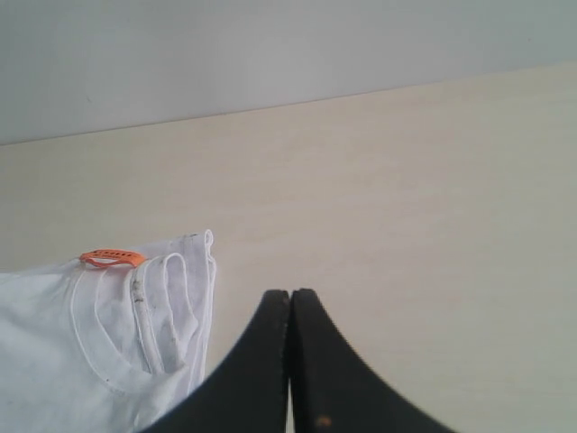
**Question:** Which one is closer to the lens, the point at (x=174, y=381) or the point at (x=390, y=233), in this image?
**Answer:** point at (x=174, y=381)

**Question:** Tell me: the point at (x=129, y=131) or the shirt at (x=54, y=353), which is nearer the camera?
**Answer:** shirt at (x=54, y=353)

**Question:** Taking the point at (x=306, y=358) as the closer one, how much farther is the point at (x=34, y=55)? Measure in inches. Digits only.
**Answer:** 16.4

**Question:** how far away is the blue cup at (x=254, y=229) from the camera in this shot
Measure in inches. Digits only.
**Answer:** Not in the image

